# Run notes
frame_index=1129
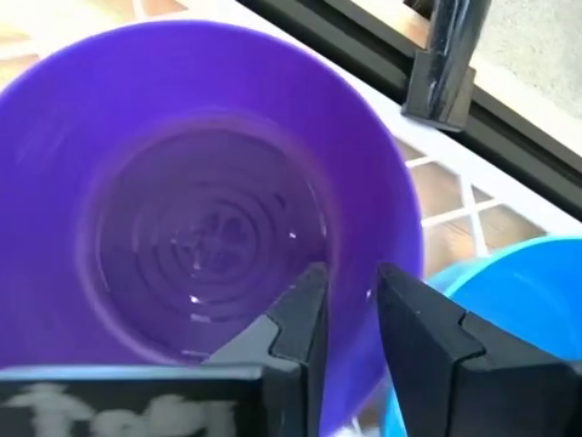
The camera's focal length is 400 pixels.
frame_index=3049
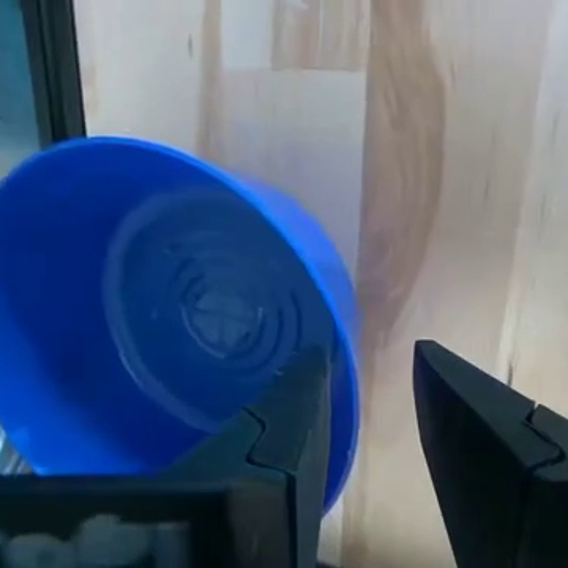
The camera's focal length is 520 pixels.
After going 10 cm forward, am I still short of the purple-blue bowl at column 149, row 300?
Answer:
no
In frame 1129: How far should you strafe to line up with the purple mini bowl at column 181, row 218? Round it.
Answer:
left 6 cm
